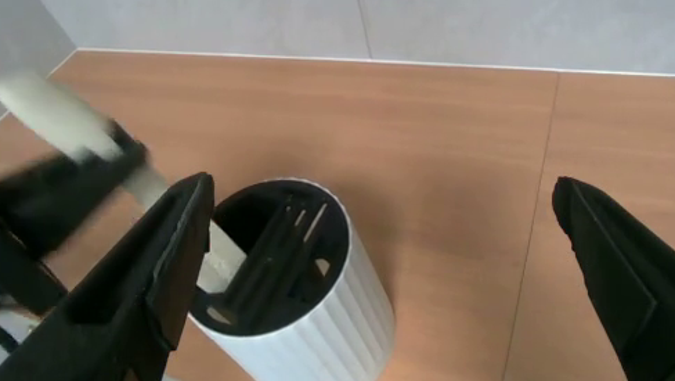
* **the spot at pixel column 411, row 230 z distance from camera (centimetres):** 56.0
* **lens-to-spot at pixel column 309, row 218 distance (centimetres):** 40.0
* **the holder at column 307, row 326 range from camera (centimetres):** 35.0
* **depth reading for the spot at pixel column 147, row 21 (centimetres):** 88.8
* **the spot at pixel column 257, row 58 distance from lens (centimetres):** 90.4
* **estimated depth of the spot at pixel column 418, row 151 (centimetres):** 64.9
* **the spot at pixel column 381, row 78 depth (from camera) (centimetres):** 77.2
* **the spot at pixel column 147, row 21 / the holder at column 307, row 326 distance (centimetres):** 77.1
